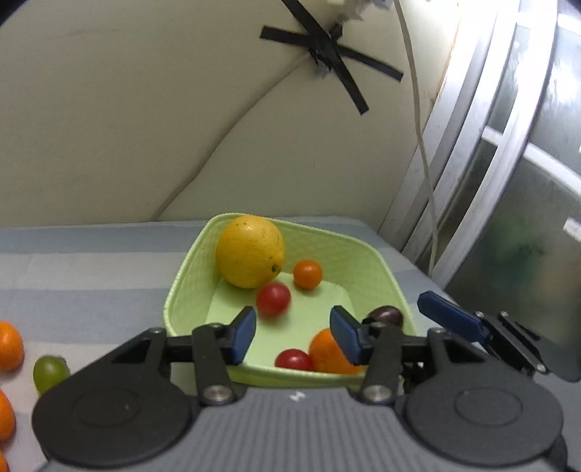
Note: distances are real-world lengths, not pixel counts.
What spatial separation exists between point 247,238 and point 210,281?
0.168ft

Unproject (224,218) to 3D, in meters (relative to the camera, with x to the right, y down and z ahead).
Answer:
(-0.071, -0.030, 0.257)

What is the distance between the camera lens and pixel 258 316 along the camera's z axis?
8.91 inches

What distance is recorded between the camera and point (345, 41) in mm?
276

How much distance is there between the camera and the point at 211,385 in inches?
2.42

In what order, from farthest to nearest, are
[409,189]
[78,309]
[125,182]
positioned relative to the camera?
[409,189] > [125,182] > [78,309]

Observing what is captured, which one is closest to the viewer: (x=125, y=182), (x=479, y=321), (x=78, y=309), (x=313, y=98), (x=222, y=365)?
(x=222, y=365)

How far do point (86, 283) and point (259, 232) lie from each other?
0.17 m

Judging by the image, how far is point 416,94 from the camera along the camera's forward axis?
23.0 centimetres

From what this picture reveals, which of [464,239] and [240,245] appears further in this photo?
[464,239]

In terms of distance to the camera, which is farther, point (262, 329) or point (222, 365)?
point (262, 329)

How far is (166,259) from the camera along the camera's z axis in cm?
25.8

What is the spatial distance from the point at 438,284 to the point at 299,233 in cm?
30.7

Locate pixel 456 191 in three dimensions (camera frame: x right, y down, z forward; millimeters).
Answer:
(299, -108, 437)

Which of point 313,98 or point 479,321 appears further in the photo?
point 313,98

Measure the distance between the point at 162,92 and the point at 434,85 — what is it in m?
0.44

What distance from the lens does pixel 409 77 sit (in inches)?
13.76

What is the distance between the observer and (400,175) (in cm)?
48.1

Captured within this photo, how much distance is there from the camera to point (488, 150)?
0.36 m

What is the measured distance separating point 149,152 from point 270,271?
20.5 centimetres

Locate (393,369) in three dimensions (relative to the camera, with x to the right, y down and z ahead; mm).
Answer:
(28, 35, 70)

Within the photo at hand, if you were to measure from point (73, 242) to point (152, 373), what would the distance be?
275mm

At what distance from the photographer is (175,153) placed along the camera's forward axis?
28.4cm
